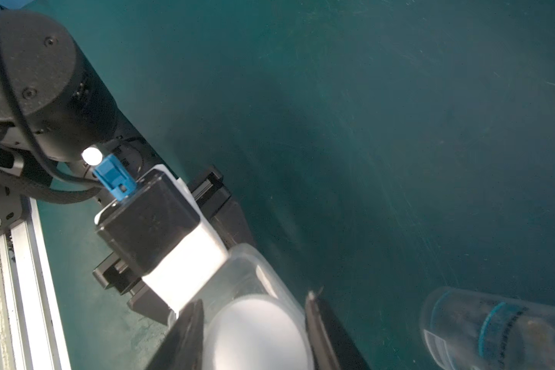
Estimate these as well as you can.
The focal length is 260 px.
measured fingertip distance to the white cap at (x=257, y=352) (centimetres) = 2
